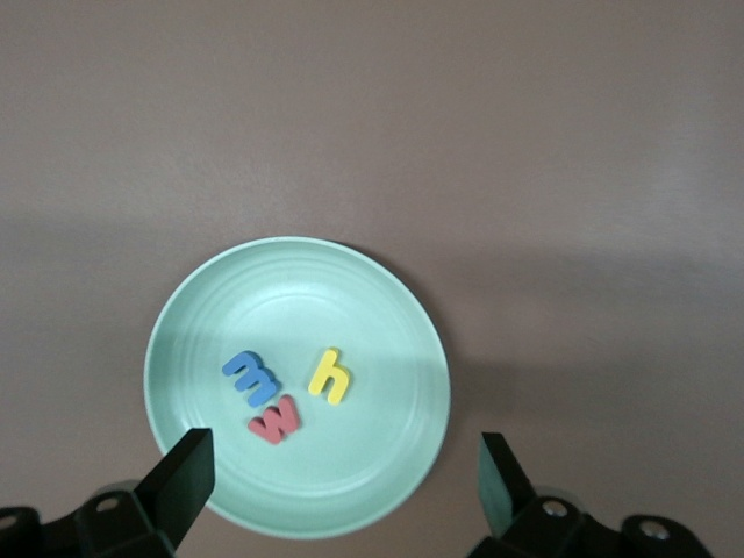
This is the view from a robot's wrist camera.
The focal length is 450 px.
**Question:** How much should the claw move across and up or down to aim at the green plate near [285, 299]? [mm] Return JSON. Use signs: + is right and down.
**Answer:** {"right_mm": -51, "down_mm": -39}

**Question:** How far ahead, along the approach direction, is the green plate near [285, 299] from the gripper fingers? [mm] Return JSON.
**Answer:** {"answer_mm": 143}

